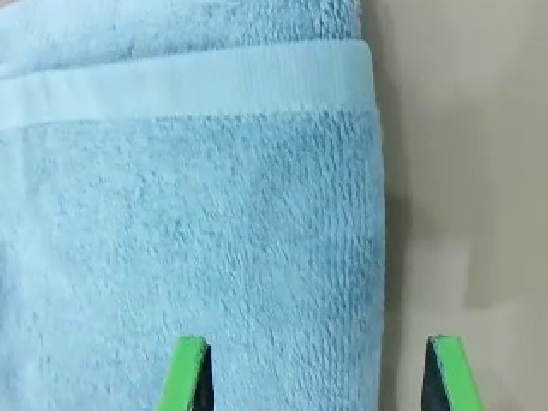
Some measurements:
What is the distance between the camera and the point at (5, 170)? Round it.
~23 centimetres
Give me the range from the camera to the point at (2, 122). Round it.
~23 centimetres
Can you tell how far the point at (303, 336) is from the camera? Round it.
~18 centimetres
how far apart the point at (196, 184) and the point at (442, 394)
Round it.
~10 centimetres
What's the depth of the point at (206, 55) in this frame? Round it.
~18 centimetres
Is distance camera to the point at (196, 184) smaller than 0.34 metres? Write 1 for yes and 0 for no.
1
